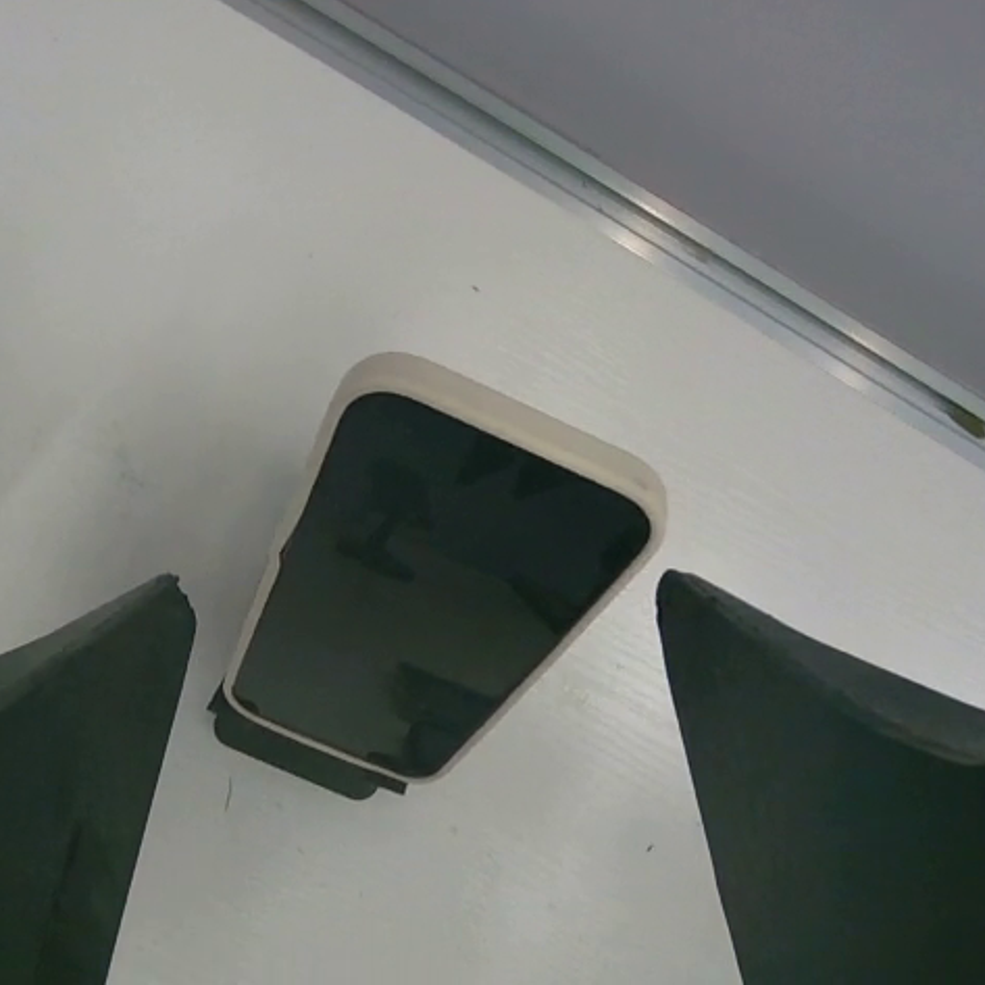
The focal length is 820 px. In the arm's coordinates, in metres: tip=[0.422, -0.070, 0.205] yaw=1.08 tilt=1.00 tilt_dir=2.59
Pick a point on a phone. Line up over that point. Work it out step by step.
Phone: at (459, 532)
Going straight down, the gripper lands at: (407, 591)
Offset right in the picture ≈ 0.010 m
Offset up in the picture ≈ 0.013 m
Picture right, in the arm's axes = (cos(yaw), sin(yaw)) = (cos(1.08), sin(1.08)) = (0.471, 0.882)
Picture up, in the arm's axes = (-sin(yaw), cos(yaw)) = (-0.882, 0.471)
Move = offset right * picture right + offset up * picture up = 0.010 * (0.471, 0.882) + 0.013 * (-0.882, 0.471) = (-0.007, 0.015) m
Goal = tip + move = (0.422, -0.070) + (-0.007, 0.015) = (0.415, -0.055) m
Length of the move = sqrt((-0.007)^2 + 0.015^2) = 0.017 m
Lined up already (within 0.02 m)? 0.017 < 0.02, so yes
